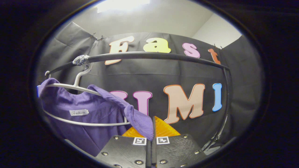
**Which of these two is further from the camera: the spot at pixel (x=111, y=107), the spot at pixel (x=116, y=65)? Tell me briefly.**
It's the spot at pixel (x=116, y=65).

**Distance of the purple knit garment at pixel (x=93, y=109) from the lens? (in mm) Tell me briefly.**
Estimated at 131 mm.

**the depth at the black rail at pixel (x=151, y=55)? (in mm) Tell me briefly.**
Estimated at 150 mm.

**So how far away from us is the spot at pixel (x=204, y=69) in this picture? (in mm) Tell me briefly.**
Somewhere near 520 mm.

